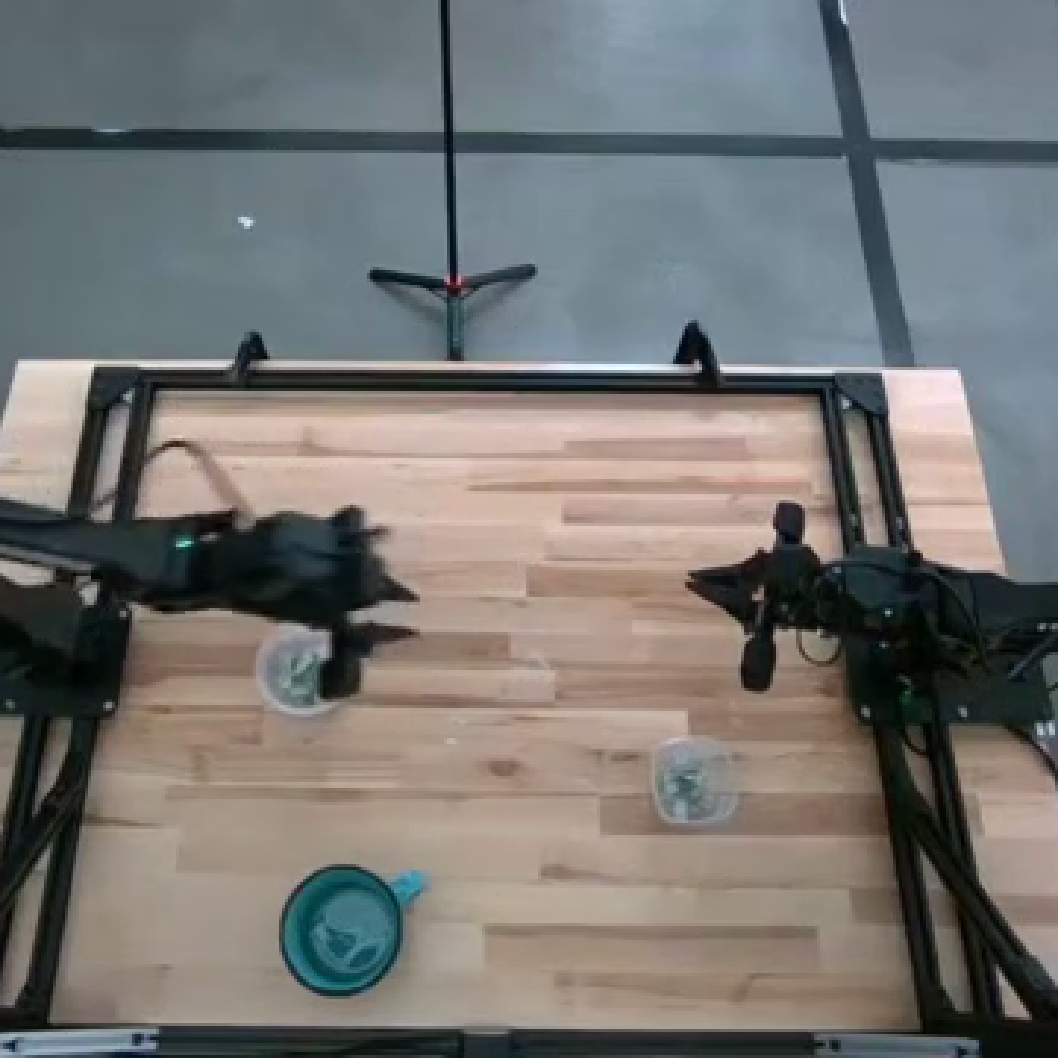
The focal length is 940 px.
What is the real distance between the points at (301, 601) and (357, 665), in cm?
7.7
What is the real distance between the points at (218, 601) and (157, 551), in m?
0.064
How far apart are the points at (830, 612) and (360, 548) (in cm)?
44.4
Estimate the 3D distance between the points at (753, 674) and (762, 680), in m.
0.015
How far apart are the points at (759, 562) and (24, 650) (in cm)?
71.9
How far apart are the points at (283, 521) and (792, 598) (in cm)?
45.8
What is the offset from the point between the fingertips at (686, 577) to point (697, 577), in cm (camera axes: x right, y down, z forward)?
1.2, 0.0, -0.3
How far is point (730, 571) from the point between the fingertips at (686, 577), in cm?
4.6
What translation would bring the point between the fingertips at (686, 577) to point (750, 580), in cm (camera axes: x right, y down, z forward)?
6.1, 0.2, -2.1
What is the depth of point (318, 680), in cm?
86.4
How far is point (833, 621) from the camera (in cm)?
88.9
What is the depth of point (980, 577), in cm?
85.7
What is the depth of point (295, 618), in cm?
85.1
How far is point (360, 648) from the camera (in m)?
0.866
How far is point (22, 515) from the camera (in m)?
0.716
